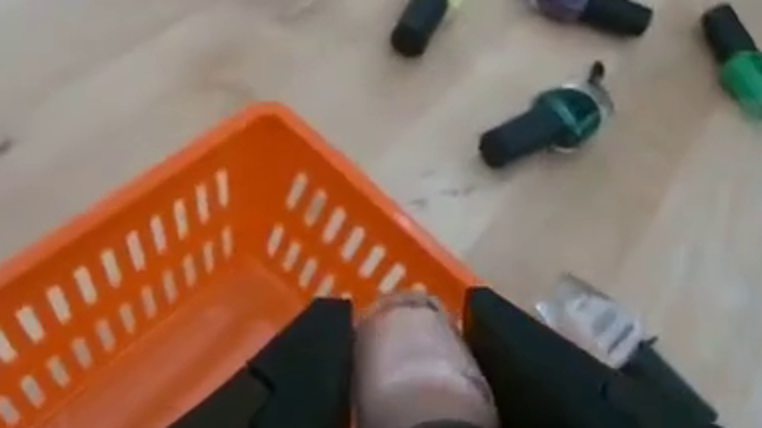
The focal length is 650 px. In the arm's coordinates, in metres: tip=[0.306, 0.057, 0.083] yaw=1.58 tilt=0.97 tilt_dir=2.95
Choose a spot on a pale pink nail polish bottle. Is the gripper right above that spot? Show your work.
Pale pink nail polish bottle: pixel (407, 369)
Where the gripper would land: (407, 309)
Error right in the image ≈ -0.008 m
Error up in the image ≈ -0.017 m
Image right, in the arm's axes = (cos(yaw), sin(yaw)) = (cos(1.58), sin(1.58)) = (-0.009, 1.000)
Image up, in the arm's axes = (-sin(yaw), cos(yaw)) = (-1.000, -0.009)
Move = error right · image right + error up · image up = -0.008 · (-0.009, 1.000) + (-0.017) · (-1.000, -0.009) = (0.017, -0.008) m
Target = tip + move = (0.306, 0.057) + (0.017, -0.008) = (0.323, 0.049) m
Length of the move = √(0.017² + (-0.008)²) = 0.019 m
Lined up (within 0.02 m)? 0.019 < 0.02, so yes
